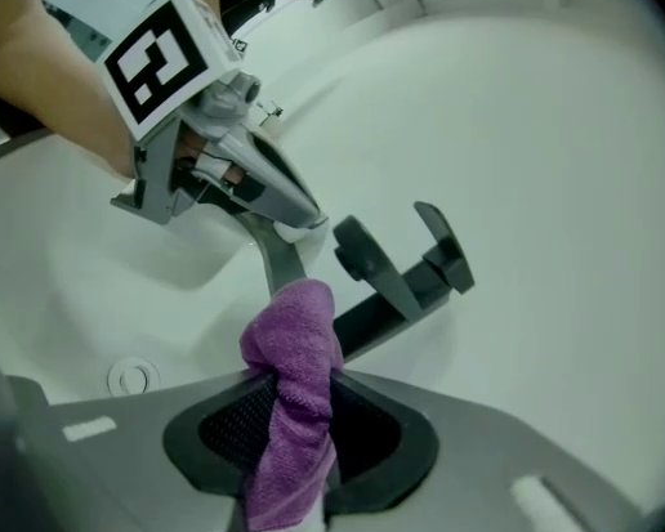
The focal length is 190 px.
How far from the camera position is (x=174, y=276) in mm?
230

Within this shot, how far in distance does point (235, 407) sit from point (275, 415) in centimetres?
3.7

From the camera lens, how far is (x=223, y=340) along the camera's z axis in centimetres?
21.9

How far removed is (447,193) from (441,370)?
9.55 inches

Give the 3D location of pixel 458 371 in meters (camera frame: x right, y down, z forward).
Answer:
(0.136, 0.110, 0.176)

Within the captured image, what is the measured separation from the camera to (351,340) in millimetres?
179

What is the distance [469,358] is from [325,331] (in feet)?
0.586

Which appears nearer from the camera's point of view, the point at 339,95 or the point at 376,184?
the point at 376,184

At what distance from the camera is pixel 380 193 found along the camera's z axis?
1.129 ft

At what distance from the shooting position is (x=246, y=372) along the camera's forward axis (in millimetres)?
87

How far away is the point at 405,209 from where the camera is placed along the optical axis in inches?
11.88

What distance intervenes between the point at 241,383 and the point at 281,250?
27.9cm

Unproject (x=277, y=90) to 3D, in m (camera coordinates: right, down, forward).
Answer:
(-0.398, -1.435, 1.227)

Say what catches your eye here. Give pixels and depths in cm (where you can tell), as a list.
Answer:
- cloth (291,392): 8.4 cm
- faucet (409,278)

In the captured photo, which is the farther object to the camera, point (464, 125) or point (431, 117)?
point (431, 117)

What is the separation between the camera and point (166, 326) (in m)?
0.194

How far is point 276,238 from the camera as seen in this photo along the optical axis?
1.145ft

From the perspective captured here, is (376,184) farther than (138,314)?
Yes
